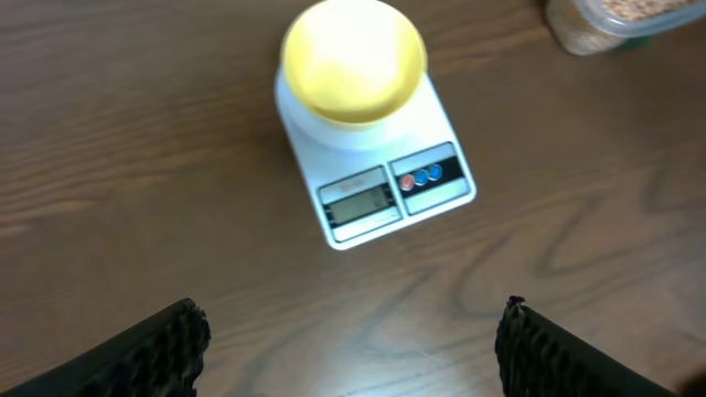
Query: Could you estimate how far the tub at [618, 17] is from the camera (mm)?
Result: 336 millimetres.
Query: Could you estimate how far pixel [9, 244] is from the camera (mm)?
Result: 330 millimetres.
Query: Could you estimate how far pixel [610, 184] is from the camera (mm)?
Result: 373 millimetres.
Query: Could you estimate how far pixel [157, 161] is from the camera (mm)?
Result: 353 millimetres.
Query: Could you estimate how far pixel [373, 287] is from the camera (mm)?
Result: 338 millimetres.
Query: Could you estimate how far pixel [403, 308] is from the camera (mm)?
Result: 336 millimetres.
